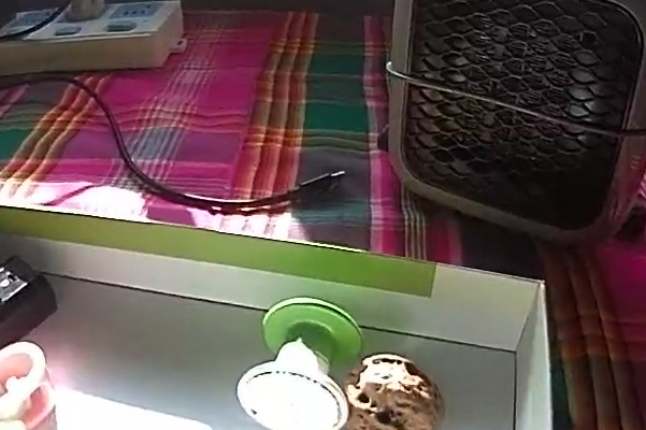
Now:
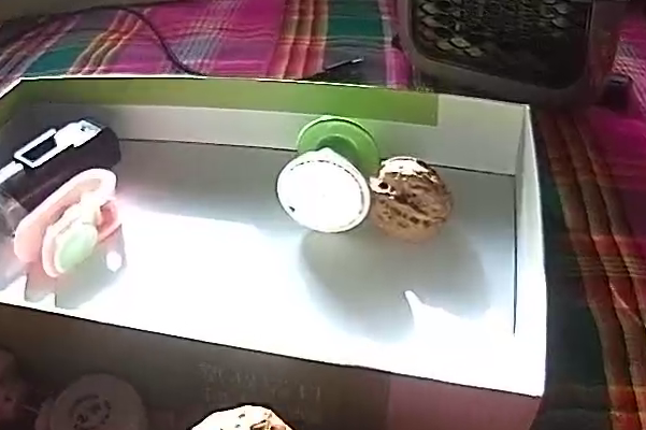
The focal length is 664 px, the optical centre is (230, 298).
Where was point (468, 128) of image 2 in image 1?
[466, 300]
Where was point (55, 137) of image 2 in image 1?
out of view
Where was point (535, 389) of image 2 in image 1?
out of view
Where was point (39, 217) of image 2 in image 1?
out of view
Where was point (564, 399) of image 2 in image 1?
out of view
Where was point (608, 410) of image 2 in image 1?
out of view
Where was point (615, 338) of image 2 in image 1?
out of view
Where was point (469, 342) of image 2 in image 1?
out of view
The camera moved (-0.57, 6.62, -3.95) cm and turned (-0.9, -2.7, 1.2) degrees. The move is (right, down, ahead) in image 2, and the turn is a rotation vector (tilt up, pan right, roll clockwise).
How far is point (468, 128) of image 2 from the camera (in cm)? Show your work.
Match in image 1: (466, 300)
Lens distortion: too large to triangulate
Depth by eye ≈ 25.3 cm
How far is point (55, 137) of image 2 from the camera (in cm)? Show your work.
Match in image 1: out of view, so can't triangulate
Depth by eye ≈ 28.5 cm
